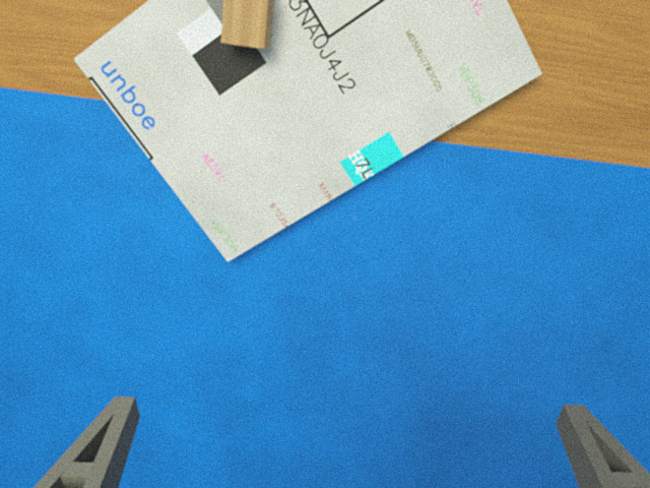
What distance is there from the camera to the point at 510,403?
468 mm

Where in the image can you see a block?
[247, 22]

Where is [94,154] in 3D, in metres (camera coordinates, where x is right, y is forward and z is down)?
(-0.167, 0.399, -0.065)

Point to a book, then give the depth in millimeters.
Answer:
(299,98), 363 millimeters

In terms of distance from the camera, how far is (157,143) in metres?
0.379

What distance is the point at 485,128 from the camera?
38.1 cm

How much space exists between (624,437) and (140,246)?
17.13 inches

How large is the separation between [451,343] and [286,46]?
260 millimetres

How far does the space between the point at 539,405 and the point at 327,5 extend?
358mm

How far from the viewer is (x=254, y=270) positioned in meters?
0.430

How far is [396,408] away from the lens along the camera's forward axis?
0.475 m

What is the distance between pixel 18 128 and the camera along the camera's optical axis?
39.4cm

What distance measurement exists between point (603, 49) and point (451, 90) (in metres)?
0.102

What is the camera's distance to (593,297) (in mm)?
427

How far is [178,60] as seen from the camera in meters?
0.357

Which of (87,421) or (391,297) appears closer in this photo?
(391,297)

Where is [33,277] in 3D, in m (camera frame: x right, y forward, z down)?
(-0.234, 0.440, 0.026)
